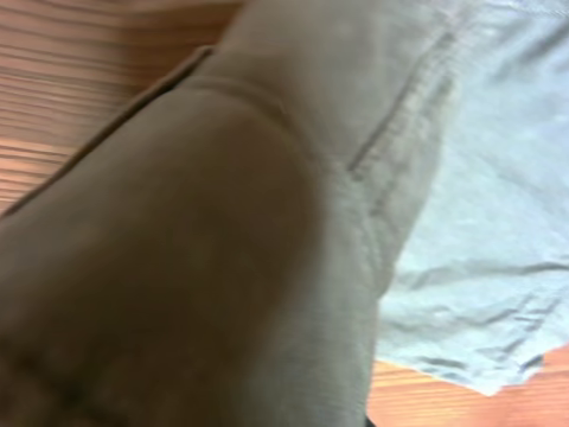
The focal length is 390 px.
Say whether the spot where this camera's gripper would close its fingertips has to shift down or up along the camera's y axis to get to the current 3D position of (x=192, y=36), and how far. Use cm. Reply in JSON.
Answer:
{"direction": "up", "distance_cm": 13.1}

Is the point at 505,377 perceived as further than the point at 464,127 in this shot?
Yes

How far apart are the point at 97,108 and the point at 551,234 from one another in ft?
1.083

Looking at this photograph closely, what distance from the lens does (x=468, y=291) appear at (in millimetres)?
309

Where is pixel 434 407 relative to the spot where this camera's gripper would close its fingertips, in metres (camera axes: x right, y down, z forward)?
(0.156, 0.166, 0.299)

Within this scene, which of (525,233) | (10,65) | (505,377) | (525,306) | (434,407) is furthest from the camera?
(434,407)

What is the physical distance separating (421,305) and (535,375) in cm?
18.4

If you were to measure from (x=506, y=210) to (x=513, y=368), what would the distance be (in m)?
0.173

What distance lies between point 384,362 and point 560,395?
0.724 feet

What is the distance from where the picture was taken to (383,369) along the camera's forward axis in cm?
35.8

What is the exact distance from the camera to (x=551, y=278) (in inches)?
12.21

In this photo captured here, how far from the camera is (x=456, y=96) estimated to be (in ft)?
0.810

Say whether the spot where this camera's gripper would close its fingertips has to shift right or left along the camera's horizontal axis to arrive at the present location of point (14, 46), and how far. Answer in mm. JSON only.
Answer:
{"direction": "left", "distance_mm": 143}

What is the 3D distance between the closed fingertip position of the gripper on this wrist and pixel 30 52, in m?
0.212

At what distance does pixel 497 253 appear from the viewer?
11.68 inches

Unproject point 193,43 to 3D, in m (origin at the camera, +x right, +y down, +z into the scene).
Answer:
(-0.050, -0.094, 0.212)

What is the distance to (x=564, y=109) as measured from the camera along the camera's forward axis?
0.846 ft

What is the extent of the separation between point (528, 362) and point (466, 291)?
12.4 centimetres

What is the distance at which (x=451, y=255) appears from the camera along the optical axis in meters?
0.297

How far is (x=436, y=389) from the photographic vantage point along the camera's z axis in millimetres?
381

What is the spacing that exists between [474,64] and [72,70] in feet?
0.778

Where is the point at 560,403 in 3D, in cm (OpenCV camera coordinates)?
(30.1, 20.8, 41.7)

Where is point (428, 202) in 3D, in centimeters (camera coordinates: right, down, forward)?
(10.3, -0.8, 27.6)

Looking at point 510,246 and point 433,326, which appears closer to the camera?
point 510,246

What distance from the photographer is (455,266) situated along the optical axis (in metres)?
0.300

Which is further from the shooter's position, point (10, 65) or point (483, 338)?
point (483, 338)

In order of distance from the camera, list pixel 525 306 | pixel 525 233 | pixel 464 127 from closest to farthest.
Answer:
pixel 464 127 → pixel 525 233 → pixel 525 306
